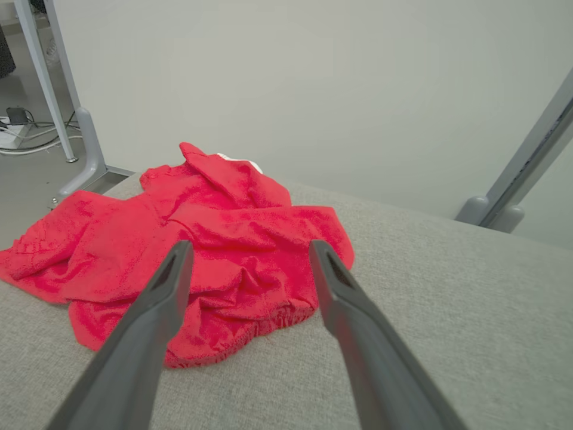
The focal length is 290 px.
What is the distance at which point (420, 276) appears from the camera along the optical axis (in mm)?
272

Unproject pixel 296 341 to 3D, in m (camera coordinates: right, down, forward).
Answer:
(0.007, 0.087, 0.198)

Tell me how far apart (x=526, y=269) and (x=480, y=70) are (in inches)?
14.26

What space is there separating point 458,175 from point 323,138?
282mm

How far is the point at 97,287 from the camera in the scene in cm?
19.0

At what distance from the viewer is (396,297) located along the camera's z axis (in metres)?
0.25

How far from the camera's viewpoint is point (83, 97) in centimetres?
70.0

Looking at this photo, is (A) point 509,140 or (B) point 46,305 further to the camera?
(A) point 509,140

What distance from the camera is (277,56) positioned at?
556 mm

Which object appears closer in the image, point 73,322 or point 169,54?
point 73,322

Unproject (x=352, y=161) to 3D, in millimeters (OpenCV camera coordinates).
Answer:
(140, -114, 652)

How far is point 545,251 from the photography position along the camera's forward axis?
34.4cm

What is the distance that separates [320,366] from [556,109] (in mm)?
617

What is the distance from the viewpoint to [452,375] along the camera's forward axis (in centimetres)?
19.8

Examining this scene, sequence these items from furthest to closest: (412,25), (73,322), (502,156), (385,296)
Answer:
(502,156), (412,25), (385,296), (73,322)

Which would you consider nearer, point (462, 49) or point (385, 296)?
point (385, 296)

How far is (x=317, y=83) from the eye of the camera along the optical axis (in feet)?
1.87

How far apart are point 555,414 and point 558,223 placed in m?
0.61

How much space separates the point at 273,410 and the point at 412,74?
561mm

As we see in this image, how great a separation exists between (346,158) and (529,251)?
14.90 inches

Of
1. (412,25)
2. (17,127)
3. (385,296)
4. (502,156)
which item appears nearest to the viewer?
(385,296)

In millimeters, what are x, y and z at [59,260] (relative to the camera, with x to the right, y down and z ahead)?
(-188, 38, 221)

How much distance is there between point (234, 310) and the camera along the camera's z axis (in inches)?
7.51
